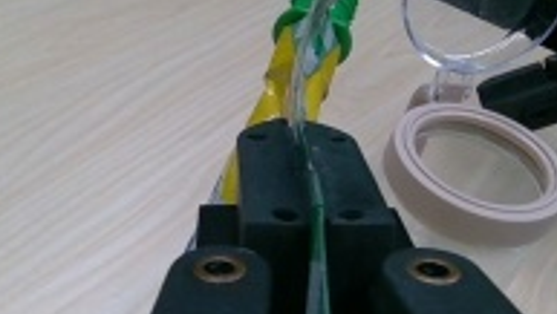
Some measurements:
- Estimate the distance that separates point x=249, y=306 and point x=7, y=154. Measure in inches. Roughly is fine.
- 13 inches.
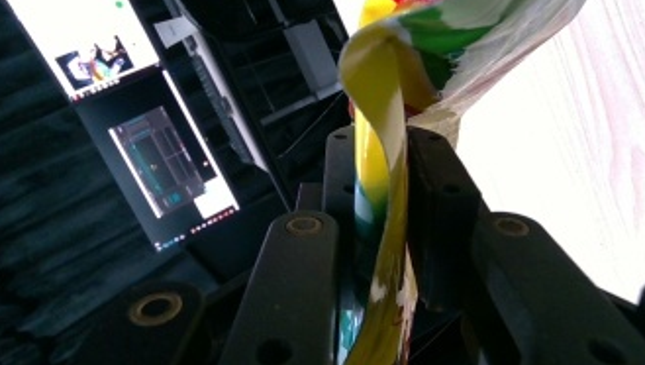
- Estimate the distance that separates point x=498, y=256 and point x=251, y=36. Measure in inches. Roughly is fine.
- 49 inches.
